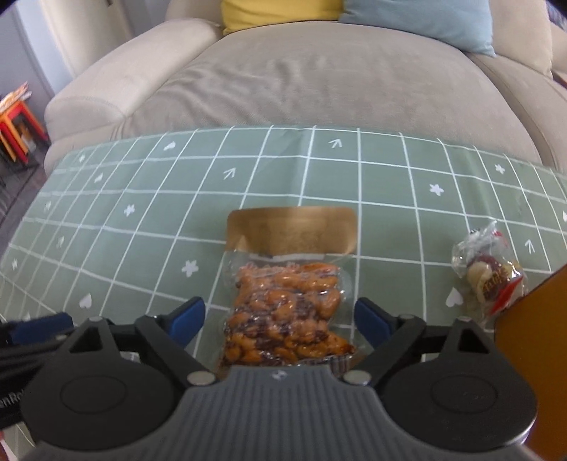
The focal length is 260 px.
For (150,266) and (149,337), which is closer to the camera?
(149,337)

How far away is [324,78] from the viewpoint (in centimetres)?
32.9

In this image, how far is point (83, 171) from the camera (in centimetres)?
29.6

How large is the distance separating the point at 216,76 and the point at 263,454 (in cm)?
47.1

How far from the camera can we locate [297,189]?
0.713 feet

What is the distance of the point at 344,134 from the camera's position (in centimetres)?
25.3

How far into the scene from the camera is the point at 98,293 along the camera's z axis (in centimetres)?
18.4

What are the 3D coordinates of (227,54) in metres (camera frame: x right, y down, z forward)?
(-0.110, -0.382, 0.442)

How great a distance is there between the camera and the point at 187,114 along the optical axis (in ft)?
1.121

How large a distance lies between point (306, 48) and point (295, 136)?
0.941 ft

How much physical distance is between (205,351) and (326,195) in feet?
0.484

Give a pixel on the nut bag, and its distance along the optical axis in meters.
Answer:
[283,312], 0.123 meters

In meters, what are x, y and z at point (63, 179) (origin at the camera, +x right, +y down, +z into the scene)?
(-0.337, -0.094, 0.301)

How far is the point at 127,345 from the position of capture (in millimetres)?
77

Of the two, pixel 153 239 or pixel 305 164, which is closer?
pixel 153 239

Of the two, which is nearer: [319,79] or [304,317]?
[304,317]

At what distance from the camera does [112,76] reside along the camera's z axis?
16.28 inches

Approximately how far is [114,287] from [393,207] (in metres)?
0.235
